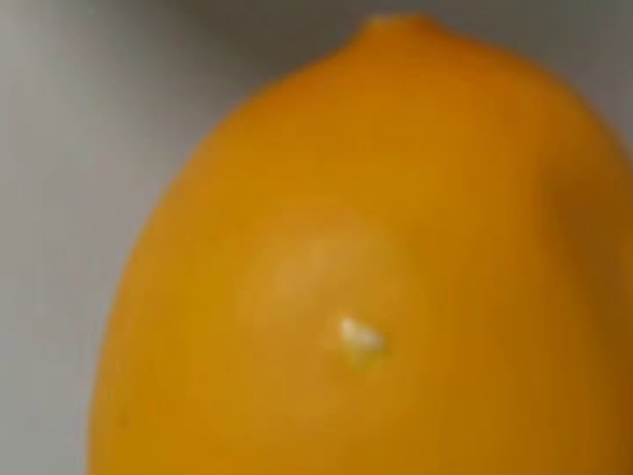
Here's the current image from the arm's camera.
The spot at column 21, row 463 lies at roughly 6.6 in from the camera.
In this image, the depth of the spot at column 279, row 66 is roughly 5.8 in.
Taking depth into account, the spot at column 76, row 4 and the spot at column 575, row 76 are 2.7 in apart.
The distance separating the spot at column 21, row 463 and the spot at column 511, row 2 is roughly 4.1 in.
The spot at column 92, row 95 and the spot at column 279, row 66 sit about 1.1 in from each other.
